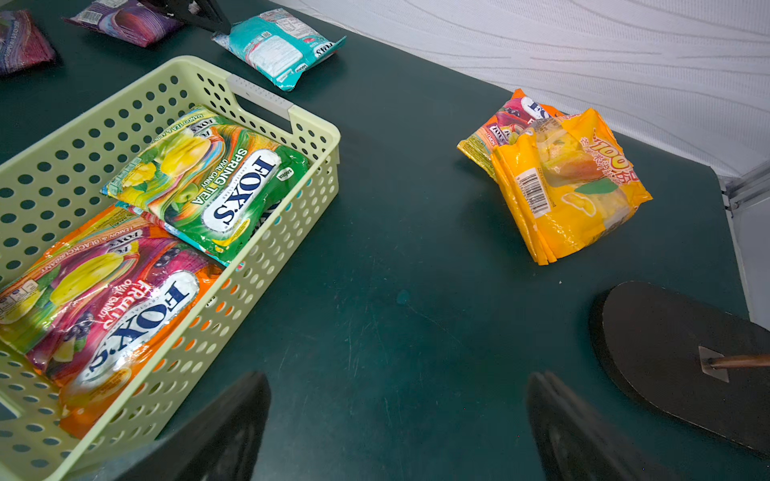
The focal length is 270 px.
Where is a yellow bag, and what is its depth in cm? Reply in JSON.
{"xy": [570, 186], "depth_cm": 30.4}
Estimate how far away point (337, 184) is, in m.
0.320
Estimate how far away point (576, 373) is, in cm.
27.5
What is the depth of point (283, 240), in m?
0.258
